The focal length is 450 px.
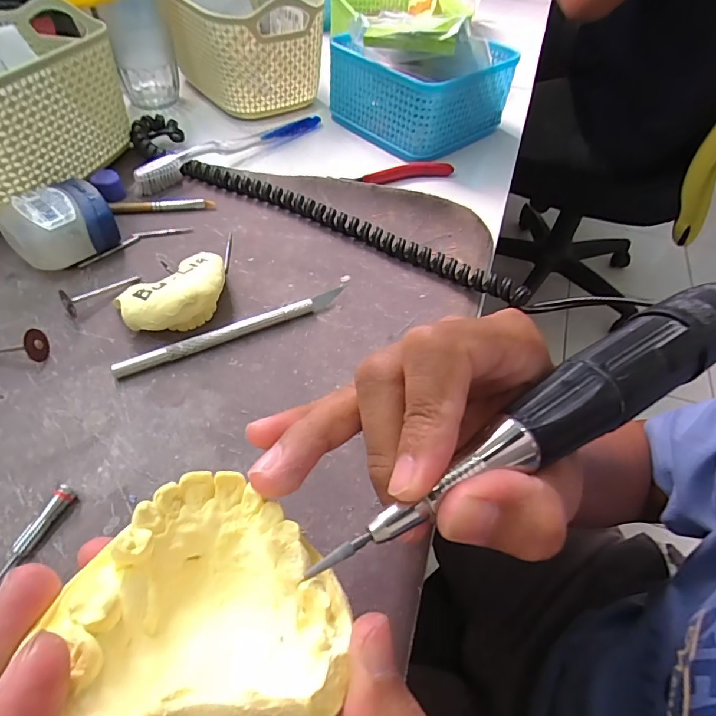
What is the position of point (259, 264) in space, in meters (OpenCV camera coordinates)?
(-0.066, -0.063, 0.305)

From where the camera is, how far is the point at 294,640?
0.356 feet

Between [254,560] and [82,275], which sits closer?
[254,560]

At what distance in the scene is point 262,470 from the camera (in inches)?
4.83

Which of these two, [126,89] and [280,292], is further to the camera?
[126,89]

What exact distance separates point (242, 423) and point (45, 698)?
14.9cm

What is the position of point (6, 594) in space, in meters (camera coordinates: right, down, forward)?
(-0.076, 0.051, 0.095)

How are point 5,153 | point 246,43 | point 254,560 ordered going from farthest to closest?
point 246,43
point 5,153
point 254,560

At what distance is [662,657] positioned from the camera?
0.311 m

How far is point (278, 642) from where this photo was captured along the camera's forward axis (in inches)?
4.26

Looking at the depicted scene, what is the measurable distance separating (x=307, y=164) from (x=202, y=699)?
0.412 metres

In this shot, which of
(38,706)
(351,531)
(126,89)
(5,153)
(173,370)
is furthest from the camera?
(126,89)

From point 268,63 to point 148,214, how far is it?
0.183m

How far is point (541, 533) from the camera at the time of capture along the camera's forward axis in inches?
4.58

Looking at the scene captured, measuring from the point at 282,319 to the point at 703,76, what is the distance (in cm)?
116.0

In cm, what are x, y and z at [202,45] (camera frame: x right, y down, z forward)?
(-13.8, -27.6, 40.7)

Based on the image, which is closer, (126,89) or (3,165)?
(3,165)

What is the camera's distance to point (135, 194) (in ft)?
1.135

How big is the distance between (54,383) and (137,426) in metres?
0.056

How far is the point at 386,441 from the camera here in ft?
0.434

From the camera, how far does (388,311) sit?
11.17 inches

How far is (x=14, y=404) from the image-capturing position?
226 mm

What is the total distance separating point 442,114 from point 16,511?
393mm
